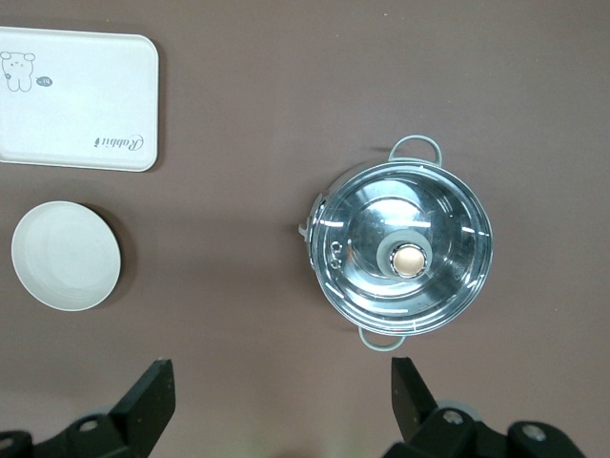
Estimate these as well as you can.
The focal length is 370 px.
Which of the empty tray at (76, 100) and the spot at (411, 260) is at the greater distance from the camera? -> The farther one is the empty tray at (76, 100).
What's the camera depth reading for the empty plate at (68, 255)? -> The empty plate at (68, 255) sits about 0.666 meters away.
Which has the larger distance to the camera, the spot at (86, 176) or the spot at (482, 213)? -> I'd go with the spot at (86, 176).
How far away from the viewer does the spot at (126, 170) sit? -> It's about 0.636 meters away.
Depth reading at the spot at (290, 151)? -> Around 0.615 meters.
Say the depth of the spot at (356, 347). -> 0.659 meters.
